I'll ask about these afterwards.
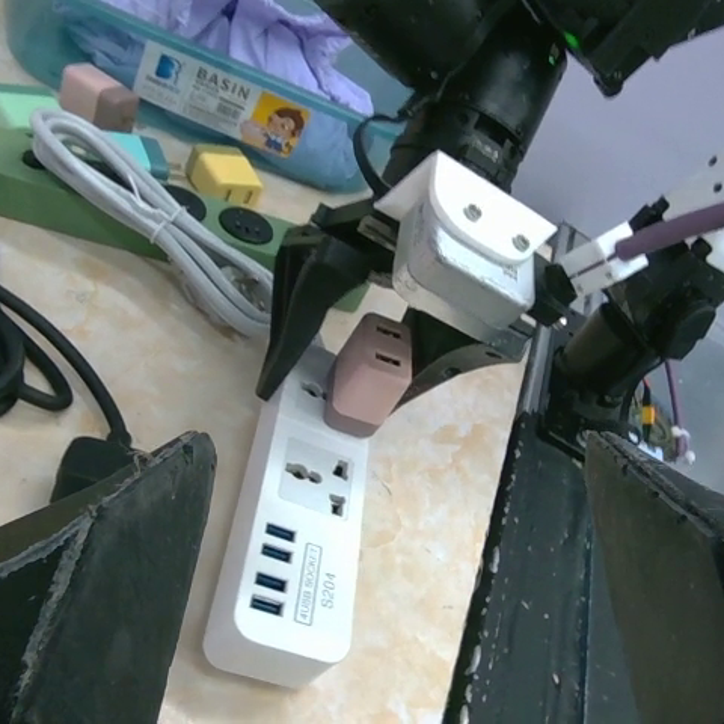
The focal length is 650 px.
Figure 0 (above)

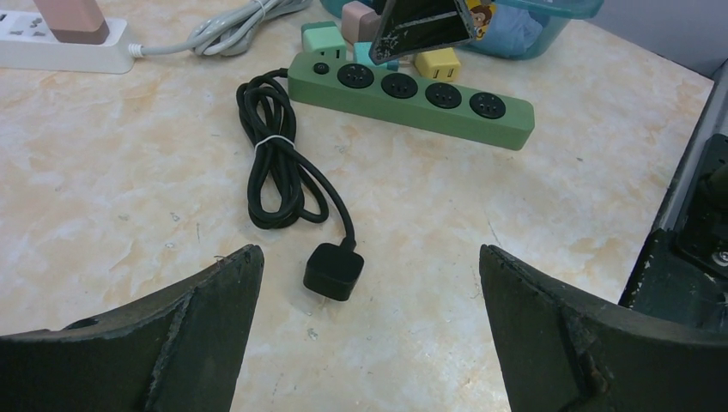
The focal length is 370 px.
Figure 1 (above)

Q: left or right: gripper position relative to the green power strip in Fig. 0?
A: right
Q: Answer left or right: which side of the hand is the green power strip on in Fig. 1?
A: right
